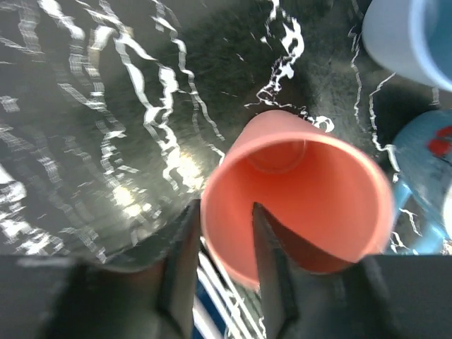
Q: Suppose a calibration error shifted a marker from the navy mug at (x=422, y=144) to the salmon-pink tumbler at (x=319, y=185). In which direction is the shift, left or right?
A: Left
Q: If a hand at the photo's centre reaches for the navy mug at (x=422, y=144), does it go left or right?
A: Right
